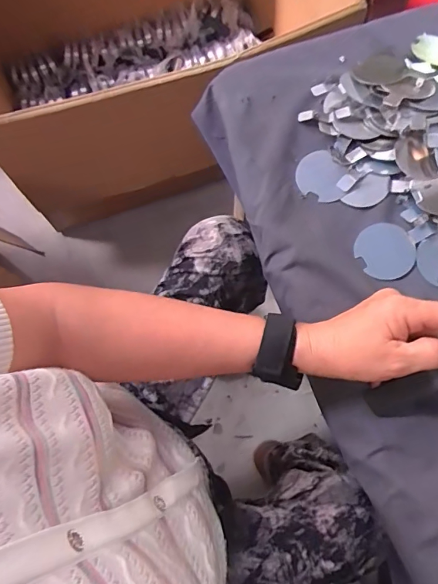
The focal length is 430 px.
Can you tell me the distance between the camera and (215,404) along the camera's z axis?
83.1 cm

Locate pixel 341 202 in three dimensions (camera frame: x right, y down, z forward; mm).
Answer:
(122, -89, 425)

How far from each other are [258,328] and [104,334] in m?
0.120

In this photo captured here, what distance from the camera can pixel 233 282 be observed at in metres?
0.465

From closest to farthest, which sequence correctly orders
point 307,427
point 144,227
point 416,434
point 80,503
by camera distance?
1. point 80,503
2. point 416,434
3. point 307,427
4. point 144,227

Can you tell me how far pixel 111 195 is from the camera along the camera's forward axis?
2.627 feet

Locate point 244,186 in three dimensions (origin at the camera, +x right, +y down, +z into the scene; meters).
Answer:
(0.026, -0.109, 0.444)

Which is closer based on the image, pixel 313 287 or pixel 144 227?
pixel 313 287

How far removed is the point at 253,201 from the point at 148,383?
23.0cm

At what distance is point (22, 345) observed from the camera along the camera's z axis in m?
0.310

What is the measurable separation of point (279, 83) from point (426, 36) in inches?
7.00

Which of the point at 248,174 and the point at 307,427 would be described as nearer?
the point at 248,174

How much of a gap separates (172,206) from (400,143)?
0.598 meters

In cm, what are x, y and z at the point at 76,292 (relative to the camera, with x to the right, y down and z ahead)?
(-11.1, 0.0, 33.3)

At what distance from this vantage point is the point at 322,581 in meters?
0.389

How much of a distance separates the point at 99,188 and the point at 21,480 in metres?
0.631

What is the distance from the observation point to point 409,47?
475 millimetres

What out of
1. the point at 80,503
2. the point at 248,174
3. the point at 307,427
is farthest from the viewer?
the point at 307,427

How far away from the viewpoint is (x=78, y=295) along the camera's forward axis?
0.330 m

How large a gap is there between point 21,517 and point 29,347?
0.127 m

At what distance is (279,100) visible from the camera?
0.458 m

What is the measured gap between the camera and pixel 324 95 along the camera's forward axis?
1.450ft

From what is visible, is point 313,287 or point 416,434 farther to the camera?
point 313,287
